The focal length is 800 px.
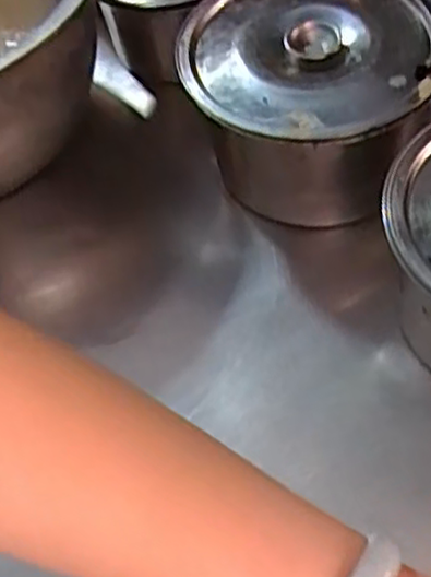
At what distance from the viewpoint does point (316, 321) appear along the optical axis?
570mm

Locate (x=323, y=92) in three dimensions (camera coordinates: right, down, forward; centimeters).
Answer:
(7.7, -13.8, 56.4)

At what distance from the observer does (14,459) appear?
278mm

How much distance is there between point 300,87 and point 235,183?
0.296ft

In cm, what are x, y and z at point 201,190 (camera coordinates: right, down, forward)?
(-1.0, -8.2, 68.8)

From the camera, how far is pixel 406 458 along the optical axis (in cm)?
52.5

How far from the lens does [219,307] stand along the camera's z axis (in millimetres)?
597

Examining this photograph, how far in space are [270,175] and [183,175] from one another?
0.14m

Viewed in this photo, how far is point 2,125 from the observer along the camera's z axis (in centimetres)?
59.8

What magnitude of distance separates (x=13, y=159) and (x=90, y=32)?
0.12 metres

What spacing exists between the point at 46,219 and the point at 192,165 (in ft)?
0.43

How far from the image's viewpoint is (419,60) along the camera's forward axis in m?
0.56

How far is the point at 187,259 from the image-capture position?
641 mm

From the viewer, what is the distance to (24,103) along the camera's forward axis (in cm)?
59.9

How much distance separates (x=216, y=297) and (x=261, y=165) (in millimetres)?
103

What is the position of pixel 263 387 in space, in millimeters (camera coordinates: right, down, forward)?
(34, 69, 552)

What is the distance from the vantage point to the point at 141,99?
2.468ft

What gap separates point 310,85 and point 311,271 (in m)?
0.16
